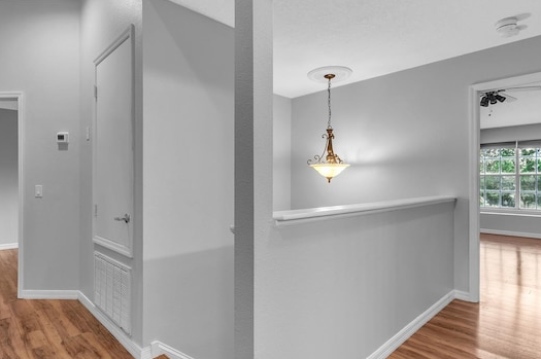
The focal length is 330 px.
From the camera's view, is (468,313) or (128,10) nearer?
(128,10)

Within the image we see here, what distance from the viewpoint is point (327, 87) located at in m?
4.53

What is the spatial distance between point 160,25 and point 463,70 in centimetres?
293

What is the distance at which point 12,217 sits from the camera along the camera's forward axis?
5269mm

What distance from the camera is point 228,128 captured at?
8.93 ft

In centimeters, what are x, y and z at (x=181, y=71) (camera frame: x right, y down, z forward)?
(-64, -78, 236)

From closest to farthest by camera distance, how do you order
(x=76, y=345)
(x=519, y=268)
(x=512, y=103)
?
(x=76, y=345)
(x=519, y=268)
(x=512, y=103)

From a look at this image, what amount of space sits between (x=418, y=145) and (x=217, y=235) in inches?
98.3

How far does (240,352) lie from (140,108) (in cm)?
161

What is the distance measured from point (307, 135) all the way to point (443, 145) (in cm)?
188

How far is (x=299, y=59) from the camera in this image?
355 cm

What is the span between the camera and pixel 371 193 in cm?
422

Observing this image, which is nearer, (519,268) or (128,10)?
(128,10)

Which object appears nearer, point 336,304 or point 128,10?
point 336,304

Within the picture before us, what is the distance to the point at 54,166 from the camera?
124 inches

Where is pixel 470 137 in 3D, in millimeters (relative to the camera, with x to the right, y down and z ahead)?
(1961, -414, 3323)

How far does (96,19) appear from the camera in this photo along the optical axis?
2809 millimetres

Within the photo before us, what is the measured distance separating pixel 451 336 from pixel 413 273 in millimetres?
541

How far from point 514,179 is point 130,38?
335 inches

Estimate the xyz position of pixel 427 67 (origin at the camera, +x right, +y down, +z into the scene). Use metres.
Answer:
(1.70, -1.22, 3.67)

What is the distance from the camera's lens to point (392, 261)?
88.3 inches

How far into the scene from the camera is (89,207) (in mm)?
2926

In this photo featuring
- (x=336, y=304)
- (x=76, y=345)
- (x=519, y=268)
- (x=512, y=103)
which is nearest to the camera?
(x=336, y=304)
